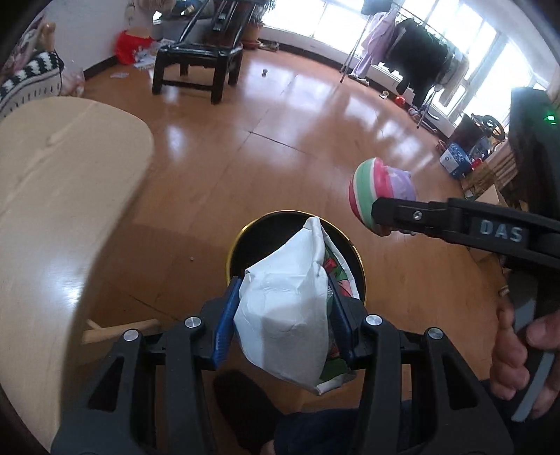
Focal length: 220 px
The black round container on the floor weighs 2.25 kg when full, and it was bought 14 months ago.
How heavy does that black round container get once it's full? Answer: 2.25 kg
The bin at <241, 245> closer than the crumpled white bag at <287, 307>? Write 1 for yes and 0 for no. Answer: 0
If you stretched a string from the bin at <241, 245> straight to the spot at pixel <169, 137>, how long would it be? Answer: 69.0 centimeters
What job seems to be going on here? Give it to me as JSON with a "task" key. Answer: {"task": "putting rubbish into a bin"}
What's the z-distance of the spot at pixel <425, 284> from the camera? Answer: 77.4 centimeters
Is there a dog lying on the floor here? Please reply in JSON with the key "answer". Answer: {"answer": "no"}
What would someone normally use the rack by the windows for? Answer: Hanging clothes
